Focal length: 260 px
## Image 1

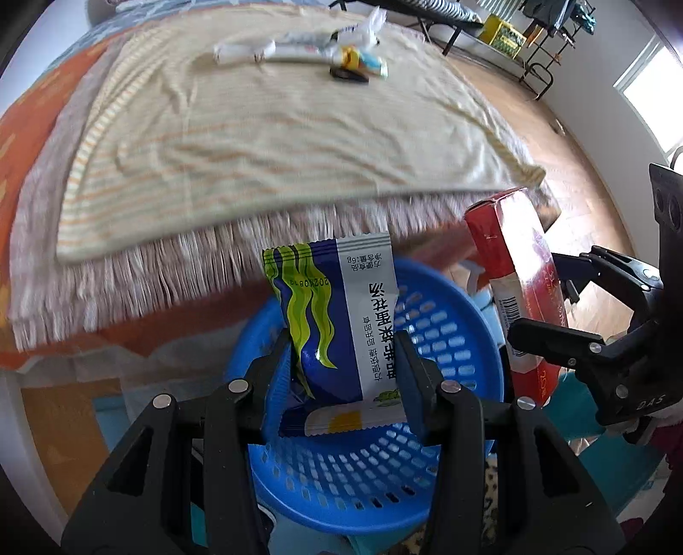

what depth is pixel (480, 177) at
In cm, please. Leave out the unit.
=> 22.8
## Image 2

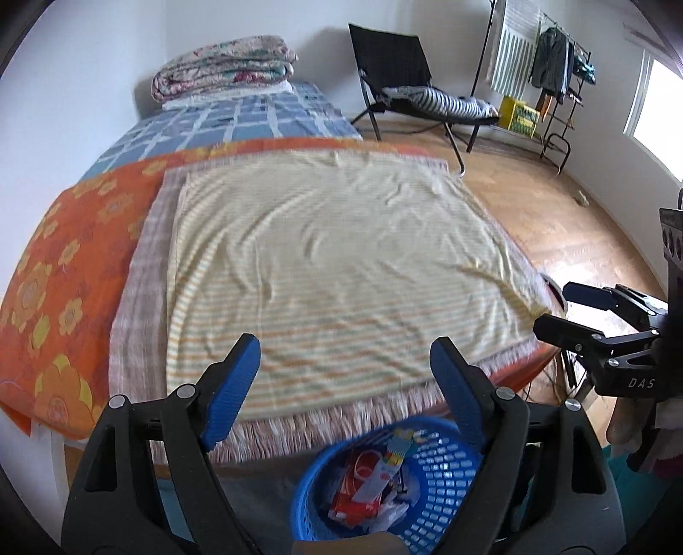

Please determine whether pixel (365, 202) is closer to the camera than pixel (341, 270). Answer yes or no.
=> No.
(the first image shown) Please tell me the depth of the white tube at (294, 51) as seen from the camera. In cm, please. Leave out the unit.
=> 20.3
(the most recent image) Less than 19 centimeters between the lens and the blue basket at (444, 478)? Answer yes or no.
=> No.
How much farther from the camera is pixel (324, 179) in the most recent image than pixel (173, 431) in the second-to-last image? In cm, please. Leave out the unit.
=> 40.8
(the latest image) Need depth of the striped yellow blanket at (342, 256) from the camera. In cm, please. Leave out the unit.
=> 34.3
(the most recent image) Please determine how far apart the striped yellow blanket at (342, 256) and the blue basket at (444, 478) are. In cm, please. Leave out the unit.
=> 39.8
